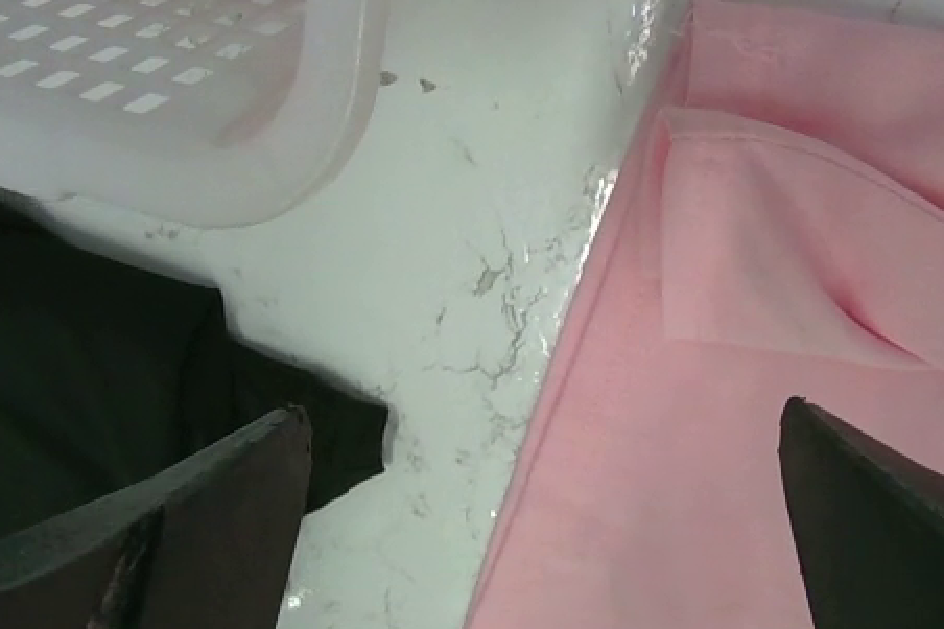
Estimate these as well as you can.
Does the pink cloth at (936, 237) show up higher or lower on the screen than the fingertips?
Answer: Higher.
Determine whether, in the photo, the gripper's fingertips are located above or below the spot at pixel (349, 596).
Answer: Above.
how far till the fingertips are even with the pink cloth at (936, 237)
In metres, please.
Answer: About 0.07 m.
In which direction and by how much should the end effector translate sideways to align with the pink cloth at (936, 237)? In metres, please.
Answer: Right 0.10 m.
